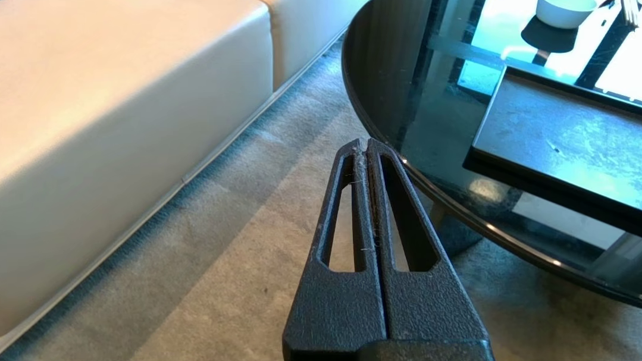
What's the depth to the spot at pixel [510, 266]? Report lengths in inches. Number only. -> 36.2
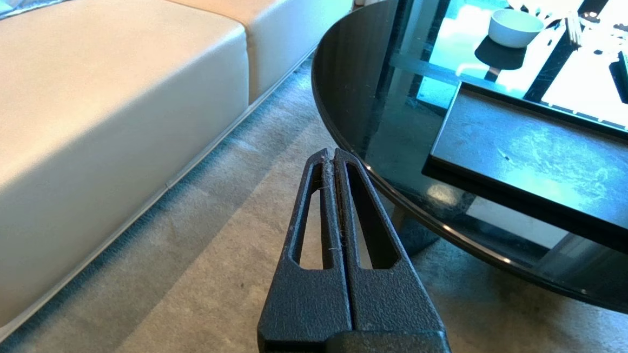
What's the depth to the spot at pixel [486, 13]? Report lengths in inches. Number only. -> 38.7
